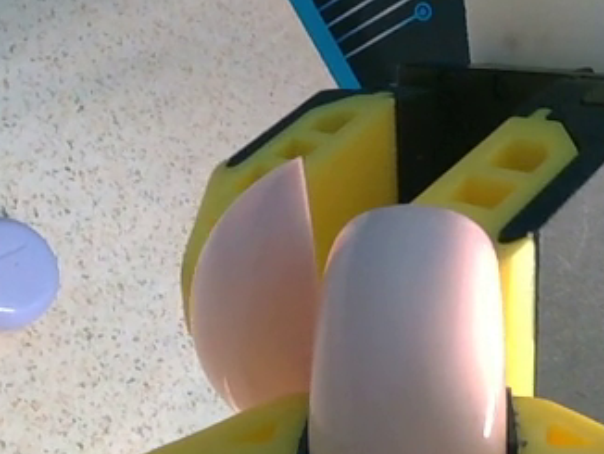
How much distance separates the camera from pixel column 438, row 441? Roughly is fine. 7 centimeters.
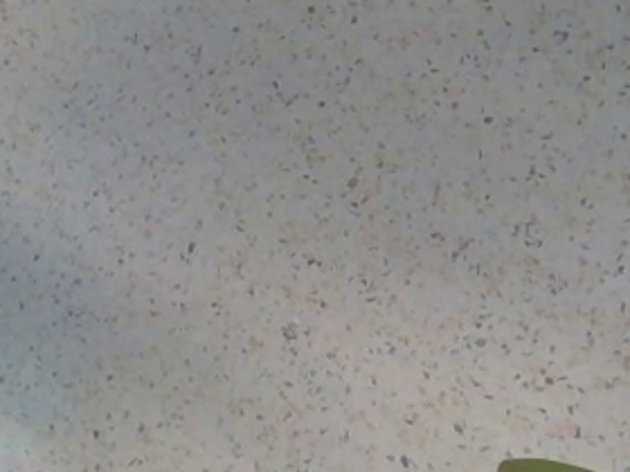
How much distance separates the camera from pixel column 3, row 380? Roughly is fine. 46 centimeters.
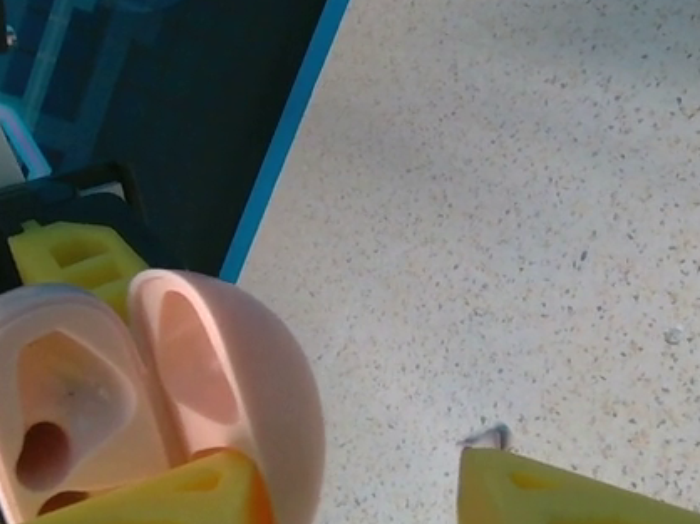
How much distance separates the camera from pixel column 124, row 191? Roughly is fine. 18 centimeters.
